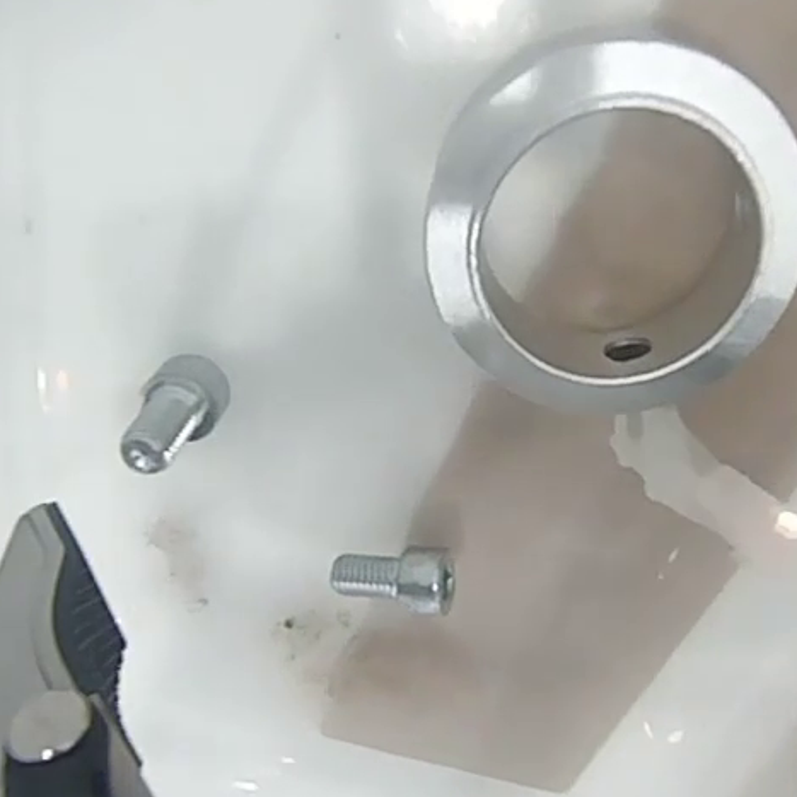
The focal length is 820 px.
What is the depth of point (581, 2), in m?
0.10
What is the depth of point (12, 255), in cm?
11.9
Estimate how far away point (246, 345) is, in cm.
12.9
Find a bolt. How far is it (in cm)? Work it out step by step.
Pixel: (415, 574)
Endpoints: (330, 580), (453, 580)
Size in pixels = 453 - 330 = 123 px
Actual size: about 2.3 cm
Distance = focal length * actual size / size in pixels = 820 * 2.3 / 123 = 15.3 cm
